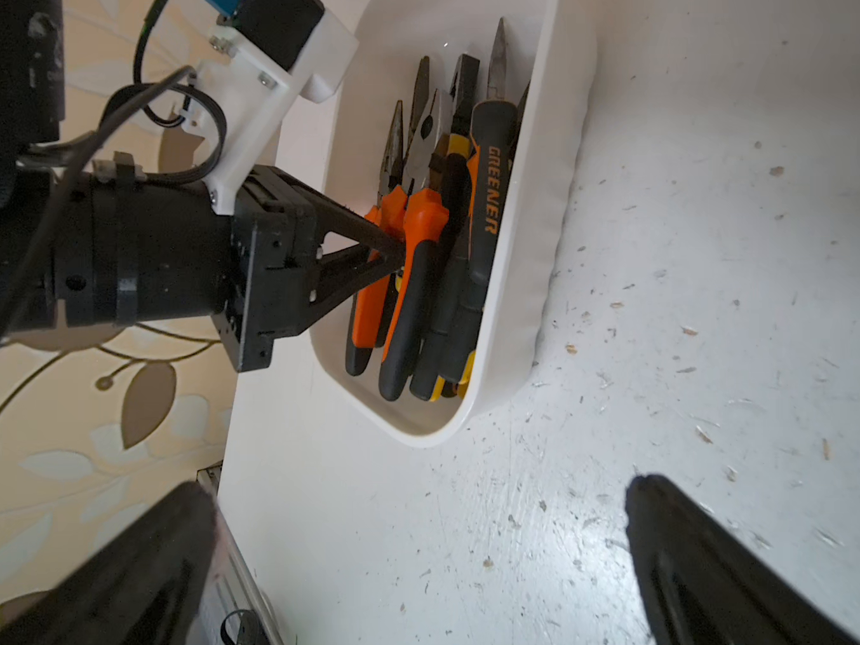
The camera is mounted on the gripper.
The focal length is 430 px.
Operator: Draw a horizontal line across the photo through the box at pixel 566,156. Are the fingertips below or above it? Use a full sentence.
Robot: The fingertips appear below the box at pixel 566,156 in the photo.
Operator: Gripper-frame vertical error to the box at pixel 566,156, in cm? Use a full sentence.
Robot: Seen from the wrist camera, the box at pixel 566,156 sits off the gripper axis vertically, at 3.9 cm up.
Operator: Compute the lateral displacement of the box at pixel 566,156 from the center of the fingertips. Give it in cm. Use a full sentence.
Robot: The TCP must translate sideways to align with the box at pixel 566,156, by 7.3 cm to the right.
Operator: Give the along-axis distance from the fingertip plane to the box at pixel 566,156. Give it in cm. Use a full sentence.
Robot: The axial distance from the jaws to the box at pixel 566,156 is 14.8 cm.
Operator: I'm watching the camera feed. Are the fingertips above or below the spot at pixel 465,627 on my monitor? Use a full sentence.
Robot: In the photo, the fingertips are above the spot at pixel 465,627.
